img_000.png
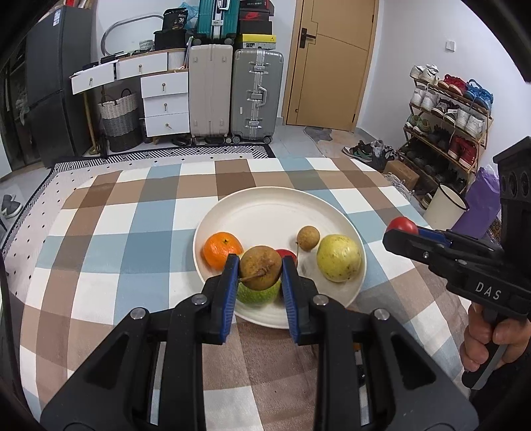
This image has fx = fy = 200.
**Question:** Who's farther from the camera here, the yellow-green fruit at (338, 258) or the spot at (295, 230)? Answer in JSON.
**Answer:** {"estimate": "spot at (295, 230)"}

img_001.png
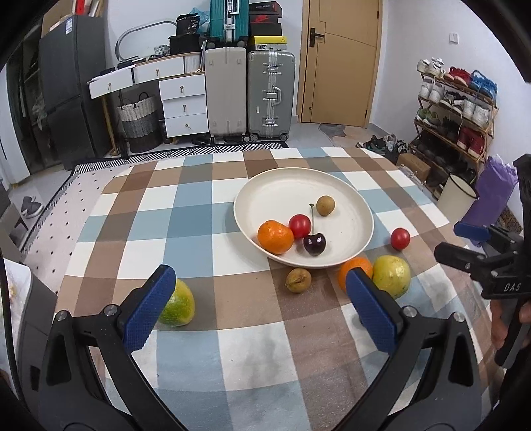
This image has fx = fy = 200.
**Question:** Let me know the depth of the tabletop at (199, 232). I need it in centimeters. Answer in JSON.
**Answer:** {"estimate_cm": 32.5}

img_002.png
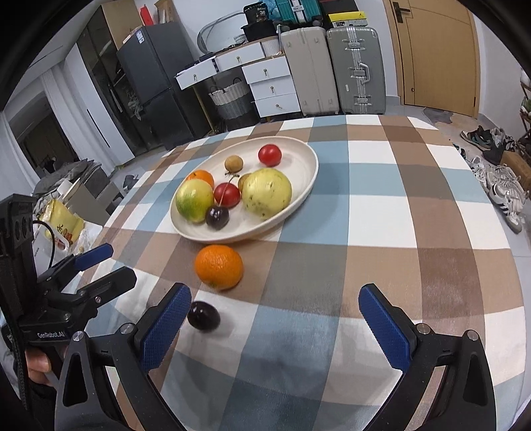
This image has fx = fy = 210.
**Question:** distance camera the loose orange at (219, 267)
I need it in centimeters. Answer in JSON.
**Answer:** {"estimate_cm": 17.9}

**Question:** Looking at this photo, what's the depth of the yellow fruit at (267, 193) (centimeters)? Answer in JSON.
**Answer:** {"estimate_cm": 21.0}

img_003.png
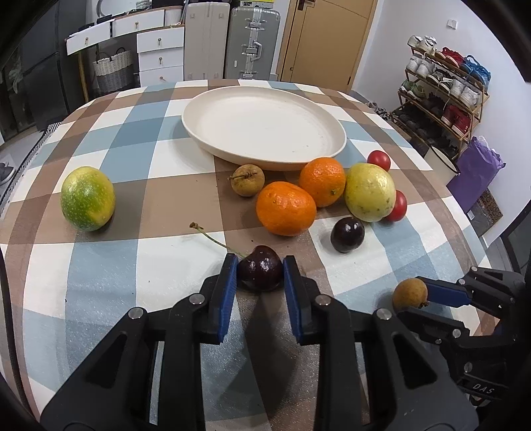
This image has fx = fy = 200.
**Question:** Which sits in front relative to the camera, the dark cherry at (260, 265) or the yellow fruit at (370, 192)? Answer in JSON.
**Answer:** {"estimate": "dark cherry"}

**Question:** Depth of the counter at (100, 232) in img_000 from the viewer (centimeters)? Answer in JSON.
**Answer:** {"estimate_cm": 27.3}

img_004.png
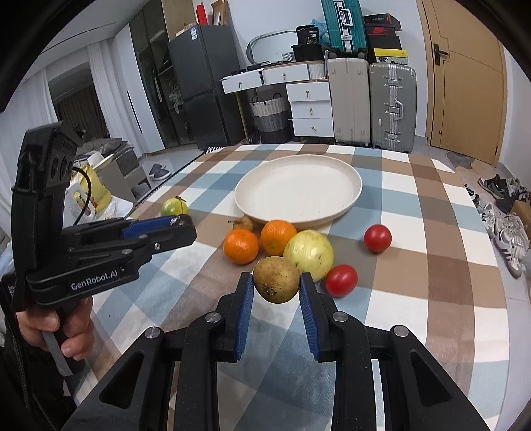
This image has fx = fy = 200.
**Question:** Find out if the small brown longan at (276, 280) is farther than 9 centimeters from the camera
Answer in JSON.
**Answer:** {"estimate": true}

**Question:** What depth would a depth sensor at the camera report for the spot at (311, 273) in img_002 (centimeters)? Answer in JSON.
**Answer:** {"estimate_cm": 18.7}

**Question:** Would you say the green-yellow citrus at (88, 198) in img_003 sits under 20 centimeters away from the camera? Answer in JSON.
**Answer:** {"estimate": true}

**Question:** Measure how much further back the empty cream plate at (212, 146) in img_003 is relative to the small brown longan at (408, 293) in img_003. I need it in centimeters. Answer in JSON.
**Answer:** {"estimate_cm": 8.7}

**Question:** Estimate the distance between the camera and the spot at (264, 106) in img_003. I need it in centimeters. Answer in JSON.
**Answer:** {"estimate_cm": 32.6}

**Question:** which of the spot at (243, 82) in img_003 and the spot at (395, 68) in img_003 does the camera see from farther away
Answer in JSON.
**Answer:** {"estimate": "spot at (395, 68) in img_003"}

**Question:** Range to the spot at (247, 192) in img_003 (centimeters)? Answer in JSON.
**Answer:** {"estimate_cm": 19.2}

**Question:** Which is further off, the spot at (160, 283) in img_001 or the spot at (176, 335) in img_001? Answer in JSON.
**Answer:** {"estimate": "spot at (176, 335) in img_001"}

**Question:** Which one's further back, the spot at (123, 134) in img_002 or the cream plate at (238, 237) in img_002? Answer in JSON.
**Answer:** {"estimate": "spot at (123, 134) in img_002"}

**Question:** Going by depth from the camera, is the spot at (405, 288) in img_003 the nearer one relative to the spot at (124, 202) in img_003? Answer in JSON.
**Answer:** {"estimate": true}

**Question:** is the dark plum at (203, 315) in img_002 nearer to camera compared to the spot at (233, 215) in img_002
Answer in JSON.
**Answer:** {"estimate": true}

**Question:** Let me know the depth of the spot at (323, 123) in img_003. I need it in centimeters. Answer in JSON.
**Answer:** {"estimate_cm": 31.2}

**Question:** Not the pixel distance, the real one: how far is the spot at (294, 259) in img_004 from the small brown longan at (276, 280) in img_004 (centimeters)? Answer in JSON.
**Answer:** {"estimate_cm": 9.1}

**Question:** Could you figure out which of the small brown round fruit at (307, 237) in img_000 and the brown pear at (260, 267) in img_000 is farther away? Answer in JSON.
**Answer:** {"estimate": "small brown round fruit"}

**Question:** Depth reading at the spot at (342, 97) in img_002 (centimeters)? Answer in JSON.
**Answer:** {"estimate_cm": 140.7}

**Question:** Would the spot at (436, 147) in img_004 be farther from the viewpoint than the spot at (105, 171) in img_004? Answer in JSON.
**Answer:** {"estimate": true}

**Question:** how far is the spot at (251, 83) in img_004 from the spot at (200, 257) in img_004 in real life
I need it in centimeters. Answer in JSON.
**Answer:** {"estimate_cm": 195.5}

